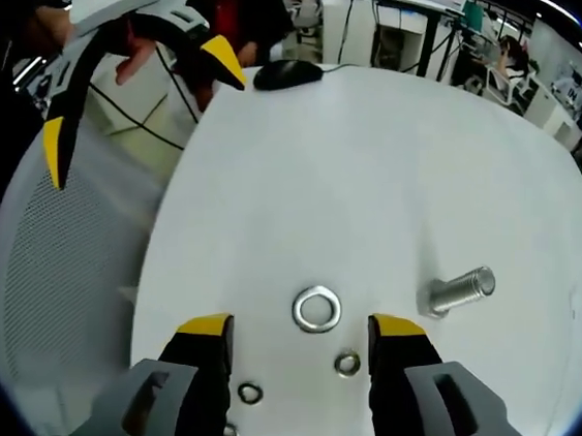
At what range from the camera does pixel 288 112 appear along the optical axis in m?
0.253

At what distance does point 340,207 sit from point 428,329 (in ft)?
0.413

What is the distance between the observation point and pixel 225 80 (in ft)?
0.438

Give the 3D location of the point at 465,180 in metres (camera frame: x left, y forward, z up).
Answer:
(-0.199, 0.189, 0.044)

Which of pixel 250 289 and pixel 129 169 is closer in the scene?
pixel 250 289

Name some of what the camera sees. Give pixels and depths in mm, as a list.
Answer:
- large washer (316, 308): 146 mm
- black mouse (285, 72): 268 mm

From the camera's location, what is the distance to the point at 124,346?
139 mm

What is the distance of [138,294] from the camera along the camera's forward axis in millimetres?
156

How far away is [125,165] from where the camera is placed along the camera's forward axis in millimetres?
175

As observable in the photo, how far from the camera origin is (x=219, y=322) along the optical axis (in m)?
0.093

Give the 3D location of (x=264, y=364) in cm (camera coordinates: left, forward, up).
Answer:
(1.9, 12.8, -10.2)

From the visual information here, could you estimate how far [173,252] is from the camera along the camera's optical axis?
17.4 centimetres

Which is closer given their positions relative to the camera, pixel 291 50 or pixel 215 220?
pixel 215 220

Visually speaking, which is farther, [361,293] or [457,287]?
[361,293]

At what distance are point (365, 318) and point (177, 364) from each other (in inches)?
4.93

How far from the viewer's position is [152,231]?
187mm

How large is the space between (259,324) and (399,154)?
0.212m

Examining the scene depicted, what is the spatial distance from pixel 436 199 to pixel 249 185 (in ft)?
0.597
